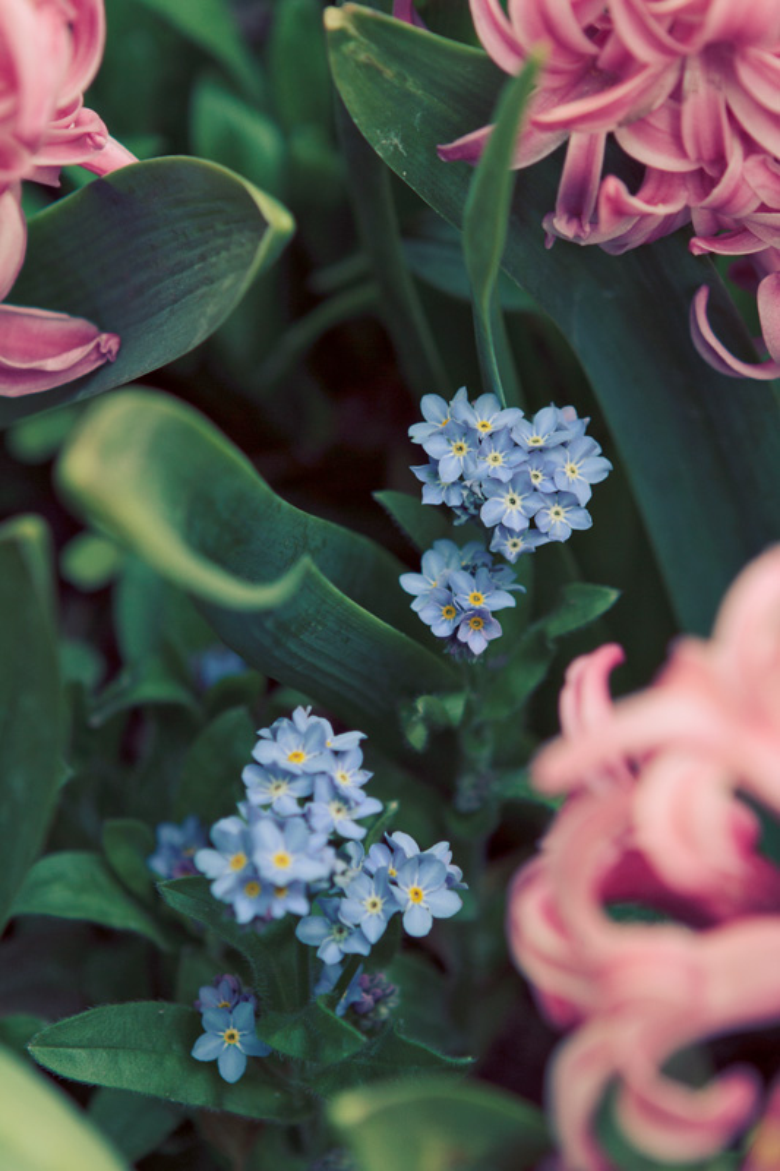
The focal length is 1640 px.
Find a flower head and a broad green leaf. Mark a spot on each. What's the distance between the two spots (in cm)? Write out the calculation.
Flower head: at (230, 1039), depth ≈ 23.2 cm
Broad green leaf: at (255, 558), depth ≈ 23.0 cm
Difference in the image plane ≈ 6.8 cm
Depth difference = 23.2 - 23.0 = 0.2 cm
Distance = √(difference in the image plane² + depth difference²) = √(6.8² + 0.2²) = 6.8 cm
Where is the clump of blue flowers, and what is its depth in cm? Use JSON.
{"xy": [321, 848], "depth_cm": 21.0}
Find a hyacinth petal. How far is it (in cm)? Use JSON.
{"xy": [610, 103], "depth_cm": 21.6}
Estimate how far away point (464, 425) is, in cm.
24.1
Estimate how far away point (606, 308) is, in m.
0.258
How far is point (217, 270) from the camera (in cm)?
24.0
